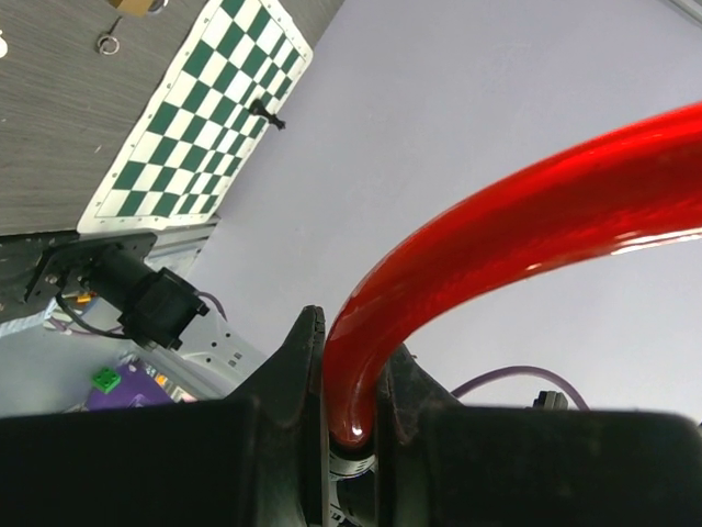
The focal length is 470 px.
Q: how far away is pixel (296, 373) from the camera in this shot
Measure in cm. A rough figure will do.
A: 9 cm.
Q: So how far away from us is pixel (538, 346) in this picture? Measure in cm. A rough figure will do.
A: 84 cm.
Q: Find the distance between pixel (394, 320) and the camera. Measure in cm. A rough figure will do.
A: 7 cm.
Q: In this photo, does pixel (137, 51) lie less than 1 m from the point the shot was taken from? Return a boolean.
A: True
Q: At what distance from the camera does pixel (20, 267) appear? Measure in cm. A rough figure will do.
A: 47 cm.
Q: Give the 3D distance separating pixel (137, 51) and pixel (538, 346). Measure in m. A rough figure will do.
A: 0.75 m.
